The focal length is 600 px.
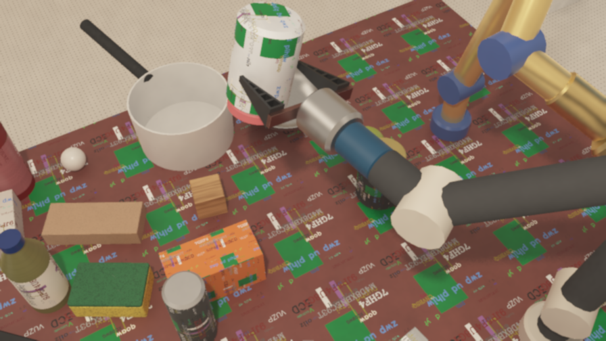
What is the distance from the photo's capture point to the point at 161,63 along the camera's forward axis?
2.103 m

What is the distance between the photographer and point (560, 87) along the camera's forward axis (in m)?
0.678

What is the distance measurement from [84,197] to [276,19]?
483 mm

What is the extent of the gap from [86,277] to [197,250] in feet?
0.545

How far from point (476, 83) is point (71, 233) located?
67.7 centimetres

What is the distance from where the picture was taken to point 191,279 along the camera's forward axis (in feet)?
2.426

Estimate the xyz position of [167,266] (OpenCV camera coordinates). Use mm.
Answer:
(-186, 132, 817)

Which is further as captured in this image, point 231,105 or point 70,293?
point 70,293

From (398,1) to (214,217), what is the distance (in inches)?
63.80

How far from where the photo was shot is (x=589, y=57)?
210.2 cm

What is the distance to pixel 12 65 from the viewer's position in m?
2.106

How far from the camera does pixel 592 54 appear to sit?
6.933 feet

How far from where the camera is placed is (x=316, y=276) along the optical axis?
89.0 cm

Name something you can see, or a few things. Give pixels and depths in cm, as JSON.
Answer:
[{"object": "bottle", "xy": [33, 272], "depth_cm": 77.7}, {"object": "sponge", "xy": [111, 289], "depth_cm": 83.6}, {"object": "box", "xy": [95, 223], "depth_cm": 91.5}, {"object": "pot", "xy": [174, 109], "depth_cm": 110.0}]

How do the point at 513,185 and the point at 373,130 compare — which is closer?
the point at 513,185

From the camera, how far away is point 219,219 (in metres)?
0.954

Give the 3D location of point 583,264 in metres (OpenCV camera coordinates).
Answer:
(0.323, 0.108, 0.688)

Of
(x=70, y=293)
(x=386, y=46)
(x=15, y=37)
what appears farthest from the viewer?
(x=15, y=37)
